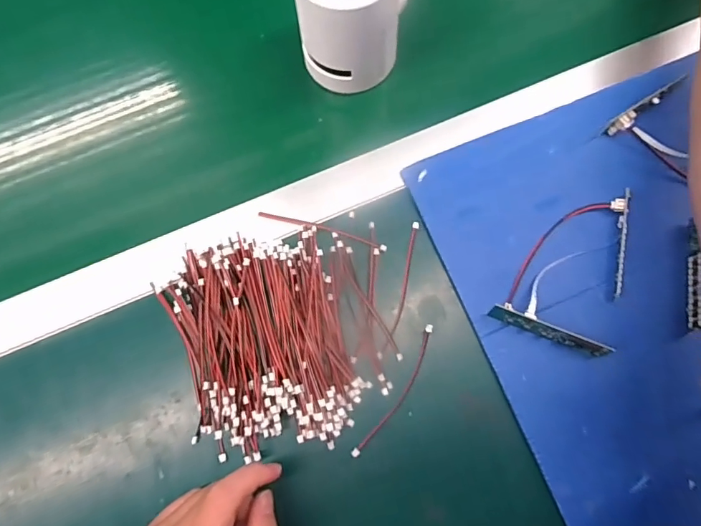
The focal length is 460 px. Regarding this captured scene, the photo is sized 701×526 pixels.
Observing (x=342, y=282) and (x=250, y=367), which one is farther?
(x=342, y=282)

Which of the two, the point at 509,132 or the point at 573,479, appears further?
the point at 509,132

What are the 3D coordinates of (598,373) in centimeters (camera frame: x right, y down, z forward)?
(17.7, 7.9, 33.1)

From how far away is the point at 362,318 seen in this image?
34.9 cm

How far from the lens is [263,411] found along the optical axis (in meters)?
0.31

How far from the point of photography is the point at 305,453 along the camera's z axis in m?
0.32

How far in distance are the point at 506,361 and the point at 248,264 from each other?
0.649ft

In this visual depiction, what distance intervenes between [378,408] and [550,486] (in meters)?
0.13

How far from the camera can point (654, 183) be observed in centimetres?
35.4

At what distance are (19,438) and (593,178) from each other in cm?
46.9

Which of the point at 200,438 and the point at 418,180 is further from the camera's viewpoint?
the point at 418,180

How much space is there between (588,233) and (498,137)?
0.10 meters

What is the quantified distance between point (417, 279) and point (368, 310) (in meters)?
0.04

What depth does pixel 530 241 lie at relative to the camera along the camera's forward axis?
35.4cm

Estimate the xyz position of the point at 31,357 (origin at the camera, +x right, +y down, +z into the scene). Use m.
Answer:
(-0.233, 0.069, 0.339)

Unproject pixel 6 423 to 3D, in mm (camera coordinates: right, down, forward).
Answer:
(-247, 116, 334)

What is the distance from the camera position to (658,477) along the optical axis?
0.31 meters

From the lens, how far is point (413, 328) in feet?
1.14

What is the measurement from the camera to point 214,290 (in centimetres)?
33.5

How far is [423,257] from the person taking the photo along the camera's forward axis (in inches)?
14.20

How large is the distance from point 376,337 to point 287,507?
129 millimetres
